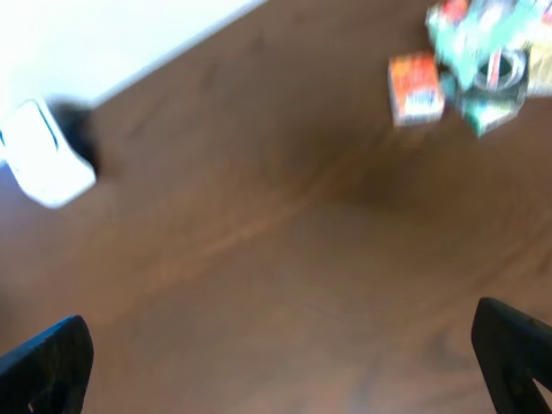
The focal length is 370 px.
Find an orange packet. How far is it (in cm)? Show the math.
Location: (418, 98)
Edge pixels: (411, 56), (420, 122)
Span in the image = sqrt((420 - 411)^2 + (122 - 56)^2) = 67 px
True span: about 8.1 cm
Depth = focal length * true span / span in the image = 370 * 8.1 / 67 = 44.7 cm
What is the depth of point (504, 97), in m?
0.389
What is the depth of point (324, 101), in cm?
48.6
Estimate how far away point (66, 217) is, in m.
0.546
